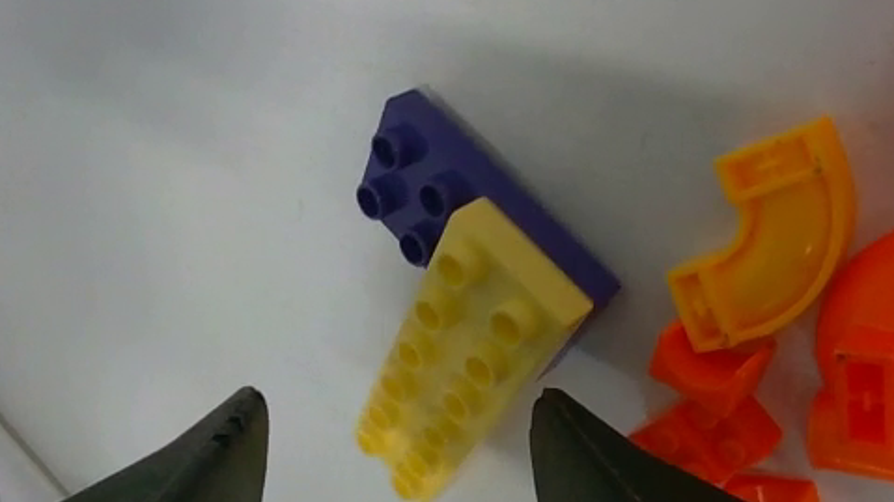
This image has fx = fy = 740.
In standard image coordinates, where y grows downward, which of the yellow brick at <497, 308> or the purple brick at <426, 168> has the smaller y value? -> the purple brick
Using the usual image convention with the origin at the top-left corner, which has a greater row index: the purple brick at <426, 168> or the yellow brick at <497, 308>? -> the yellow brick
